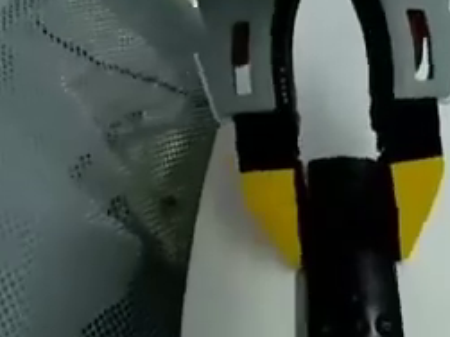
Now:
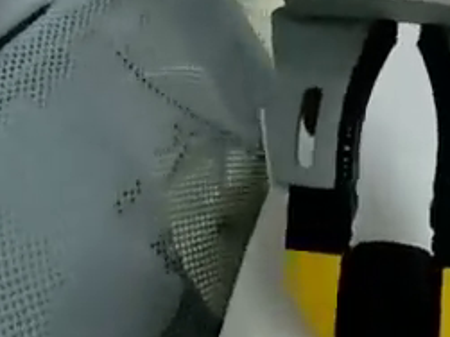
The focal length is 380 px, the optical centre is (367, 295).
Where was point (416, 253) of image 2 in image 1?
[364, 163]
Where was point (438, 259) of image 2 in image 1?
[384, 156]
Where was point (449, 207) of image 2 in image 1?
[386, 106]
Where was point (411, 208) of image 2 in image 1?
[352, 124]
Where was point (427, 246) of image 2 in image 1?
[373, 152]
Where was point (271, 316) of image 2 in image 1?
[234, 242]
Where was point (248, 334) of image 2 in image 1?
[214, 263]
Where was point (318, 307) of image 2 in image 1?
[275, 217]
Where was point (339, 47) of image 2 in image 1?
out of view
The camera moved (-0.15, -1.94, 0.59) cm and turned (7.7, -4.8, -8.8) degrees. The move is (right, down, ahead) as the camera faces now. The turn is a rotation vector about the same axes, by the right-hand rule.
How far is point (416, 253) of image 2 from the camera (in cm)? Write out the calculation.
In image 1: (364, 163)
Lens distortion: too large to triangulate
Estimated depth ≈ 17.1 cm
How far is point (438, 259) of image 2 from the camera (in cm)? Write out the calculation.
In image 1: (384, 156)
Lens distortion: too large to triangulate
Estimated depth ≈ 13.3 cm
